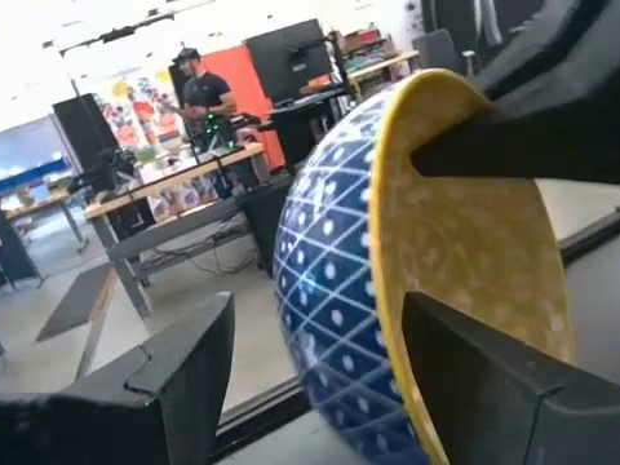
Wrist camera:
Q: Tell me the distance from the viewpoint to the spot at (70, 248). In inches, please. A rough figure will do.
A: 191 inches
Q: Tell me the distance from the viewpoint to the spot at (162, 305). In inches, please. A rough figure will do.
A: 121 inches
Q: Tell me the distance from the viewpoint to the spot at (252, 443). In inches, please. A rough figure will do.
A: 17 inches
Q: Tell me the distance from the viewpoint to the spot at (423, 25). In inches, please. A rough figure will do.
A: 211 inches
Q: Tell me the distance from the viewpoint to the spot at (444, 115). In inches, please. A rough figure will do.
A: 6 inches
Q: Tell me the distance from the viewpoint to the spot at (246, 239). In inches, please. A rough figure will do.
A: 132 inches
